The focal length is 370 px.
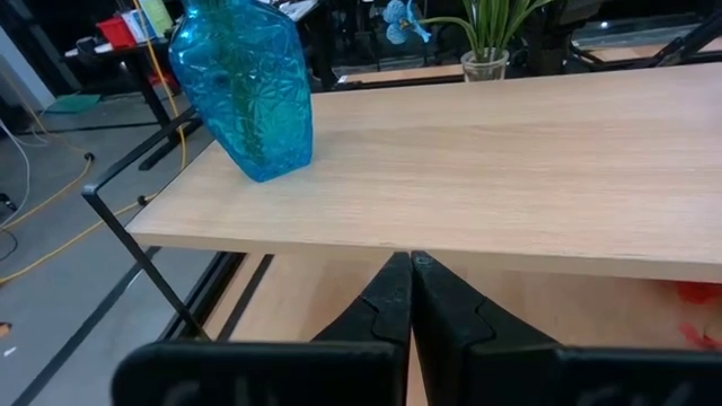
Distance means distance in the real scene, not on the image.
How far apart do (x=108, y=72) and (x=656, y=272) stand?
4.602 m

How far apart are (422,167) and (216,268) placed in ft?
0.866

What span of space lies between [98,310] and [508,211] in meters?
1.851

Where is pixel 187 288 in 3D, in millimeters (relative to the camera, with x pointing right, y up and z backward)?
(-182, -84, -374)

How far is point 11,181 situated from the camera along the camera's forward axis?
2.725 metres

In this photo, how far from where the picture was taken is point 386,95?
1.065 feet

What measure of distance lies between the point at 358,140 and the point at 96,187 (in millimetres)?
168

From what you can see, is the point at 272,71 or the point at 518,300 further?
the point at 518,300

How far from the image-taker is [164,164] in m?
2.548

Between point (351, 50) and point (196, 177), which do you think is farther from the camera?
point (351, 50)

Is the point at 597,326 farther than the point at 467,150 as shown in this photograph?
Yes

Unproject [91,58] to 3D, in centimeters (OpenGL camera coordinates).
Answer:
(-153.2, 83.7, -203.0)

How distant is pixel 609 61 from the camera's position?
1.970 feet

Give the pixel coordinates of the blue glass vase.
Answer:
(246, 84)

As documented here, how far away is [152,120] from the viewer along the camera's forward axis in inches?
127.79

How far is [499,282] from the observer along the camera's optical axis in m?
0.329

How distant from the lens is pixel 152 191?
7.519ft

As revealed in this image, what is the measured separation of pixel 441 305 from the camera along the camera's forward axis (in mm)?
72
